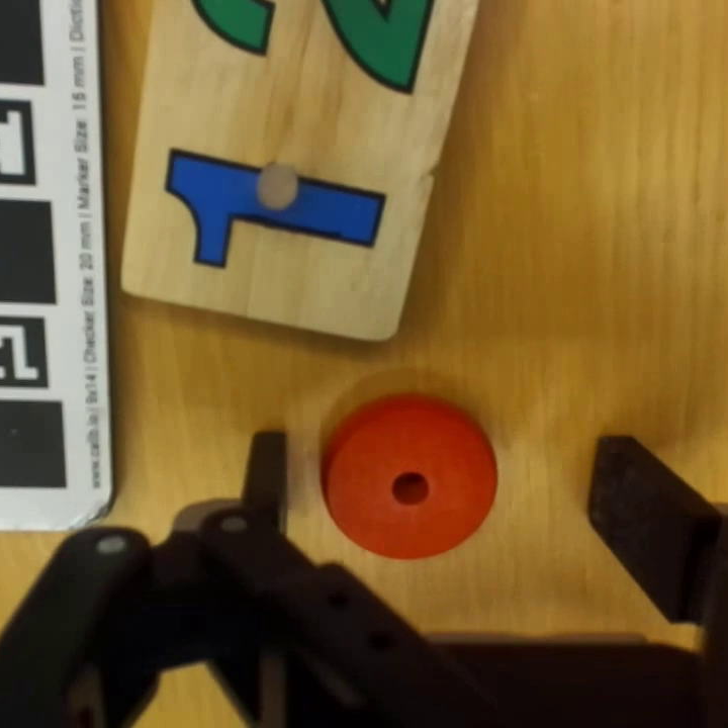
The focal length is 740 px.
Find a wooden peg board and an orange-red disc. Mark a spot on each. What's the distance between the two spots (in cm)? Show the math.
Wooden peg board: pixel (263, 293), depth ~ 14.0 cm
Orange-red disc: pixel (411, 476), depth ~ 15.7 cm
Offset across the image ~ 4.8 cm
Depth offset = 15.7 - 14.0 = 1.7 cm
Distance = sqrt(offset across the image**2 + depth offset**2) = sqrt(4.8**2 + 1.7**2) = 5.1 cm
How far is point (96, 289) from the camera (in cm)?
14.4
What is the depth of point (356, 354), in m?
0.154
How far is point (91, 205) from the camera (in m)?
0.139
